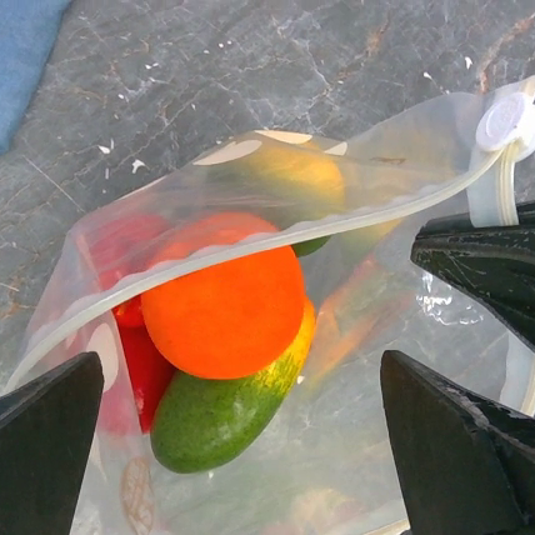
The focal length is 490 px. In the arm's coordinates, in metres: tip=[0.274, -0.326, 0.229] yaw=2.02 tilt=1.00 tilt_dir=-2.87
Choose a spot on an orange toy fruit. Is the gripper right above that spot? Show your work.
Orange toy fruit: pixel (223, 319)
Where the gripper would land: (201, 357)
Error right in the image ≈ 0.009 m
Error up in the image ≈ 0.017 m
Image right, in the arm's axes = (cos(yaw), sin(yaw)) = (cos(2.02), sin(2.02)) = (-0.434, 0.901)
Image up, in the arm's axes = (-sin(yaw), cos(yaw)) = (-0.901, -0.434)
Move = error right × image right + error up × image up = 0.009 × (-0.434, 0.901) + 0.017 × (-0.901, -0.434) = (-0.019, 0.001) m
Target = tip + move = (0.274, -0.326) + (-0.019, 0.001) = (0.255, -0.325) m
Distance to move = √((-0.019)² + 0.001²) = 0.019 m
Lined up (within 0.02 m)? 0.019 < 0.02, so yes
